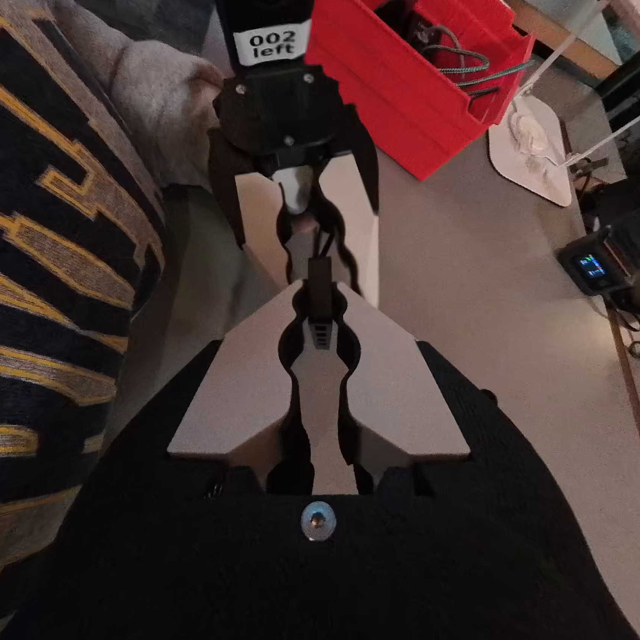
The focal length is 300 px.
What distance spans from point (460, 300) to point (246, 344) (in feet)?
0.99

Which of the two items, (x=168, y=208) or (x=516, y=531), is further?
(x=168, y=208)

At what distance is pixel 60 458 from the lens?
0.403ft

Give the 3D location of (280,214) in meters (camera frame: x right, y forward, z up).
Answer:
(-0.022, 0.171, 0.061)

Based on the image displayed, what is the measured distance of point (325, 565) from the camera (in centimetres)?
4.6

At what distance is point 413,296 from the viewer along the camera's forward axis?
1.035 ft

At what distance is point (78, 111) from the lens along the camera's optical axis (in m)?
0.13

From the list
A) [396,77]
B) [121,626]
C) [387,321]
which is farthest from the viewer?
[396,77]

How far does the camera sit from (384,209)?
1.094 ft

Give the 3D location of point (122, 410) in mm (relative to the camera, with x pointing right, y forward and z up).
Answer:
(-131, 204, -59)

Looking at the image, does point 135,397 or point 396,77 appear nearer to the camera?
point 135,397

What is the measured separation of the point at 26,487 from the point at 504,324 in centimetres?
40.3

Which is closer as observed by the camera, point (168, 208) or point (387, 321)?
point (387, 321)

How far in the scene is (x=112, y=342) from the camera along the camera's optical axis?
148 millimetres

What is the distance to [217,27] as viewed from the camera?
0.31 meters

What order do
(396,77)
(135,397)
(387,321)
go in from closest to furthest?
(387,321), (135,397), (396,77)

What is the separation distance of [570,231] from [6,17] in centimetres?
60.4

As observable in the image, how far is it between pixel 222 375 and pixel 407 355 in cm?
5.4

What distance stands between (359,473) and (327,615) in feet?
0.73

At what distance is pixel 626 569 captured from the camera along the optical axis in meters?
0.32

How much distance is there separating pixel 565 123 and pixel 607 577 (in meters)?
0.68

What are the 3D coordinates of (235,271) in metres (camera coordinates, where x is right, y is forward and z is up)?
(-0.071, 0.255, 0.042)

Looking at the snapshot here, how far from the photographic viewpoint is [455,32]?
0.38 metres
